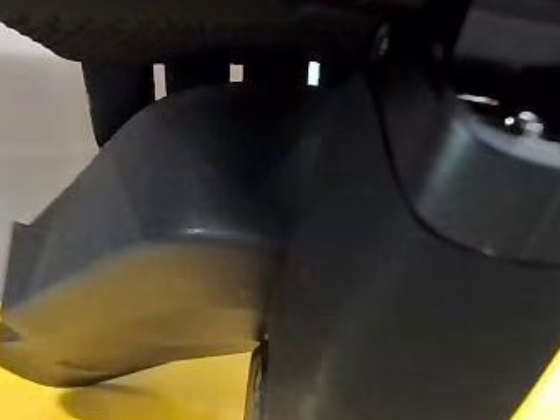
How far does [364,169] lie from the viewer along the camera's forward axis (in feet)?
0.249

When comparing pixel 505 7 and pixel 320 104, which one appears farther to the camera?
pixel 320 104

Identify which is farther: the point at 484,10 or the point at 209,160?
the point at 209,160

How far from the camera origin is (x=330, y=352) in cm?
8.2

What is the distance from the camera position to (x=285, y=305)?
0.296ft

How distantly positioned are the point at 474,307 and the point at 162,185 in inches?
2.09

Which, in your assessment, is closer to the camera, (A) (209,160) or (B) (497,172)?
(B) (497,172)

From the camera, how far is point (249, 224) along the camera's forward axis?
3.41 inches

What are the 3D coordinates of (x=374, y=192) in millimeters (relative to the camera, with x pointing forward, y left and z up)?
(75, -13, 2)

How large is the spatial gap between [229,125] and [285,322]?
36 mm

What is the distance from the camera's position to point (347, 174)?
79mm

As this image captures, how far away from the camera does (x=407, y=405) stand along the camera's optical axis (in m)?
0.084

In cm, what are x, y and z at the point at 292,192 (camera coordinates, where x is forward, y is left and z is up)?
(8.8, -0.2, 0.3)

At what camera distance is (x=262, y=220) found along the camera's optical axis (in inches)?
3.42

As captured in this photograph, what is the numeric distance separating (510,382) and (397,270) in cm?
2.5

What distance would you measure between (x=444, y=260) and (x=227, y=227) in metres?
0.035

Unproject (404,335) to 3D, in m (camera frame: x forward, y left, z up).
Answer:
(0.076, -0.017, -0.018)

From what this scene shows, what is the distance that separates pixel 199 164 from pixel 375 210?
3.3 centimetres

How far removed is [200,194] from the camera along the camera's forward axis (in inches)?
3.45

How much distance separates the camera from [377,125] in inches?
2.89
